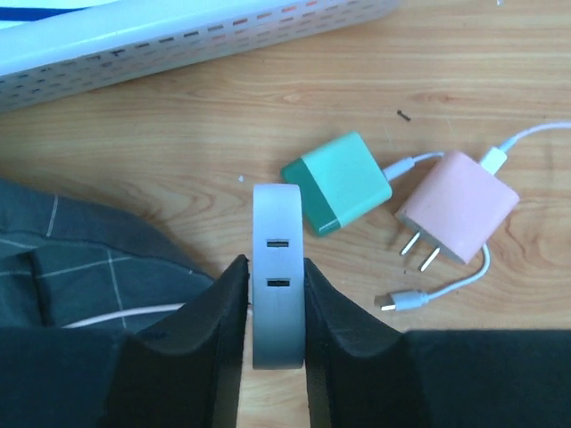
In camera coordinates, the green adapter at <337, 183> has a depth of 7.6 in.
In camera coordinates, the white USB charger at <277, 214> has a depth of 4.9 in.
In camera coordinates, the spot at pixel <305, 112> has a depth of 8.8 in.
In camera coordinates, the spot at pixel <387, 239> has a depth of 8.5 in.
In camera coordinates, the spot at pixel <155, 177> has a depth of 8.6 in.
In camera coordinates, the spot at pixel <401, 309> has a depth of 8.3 in.
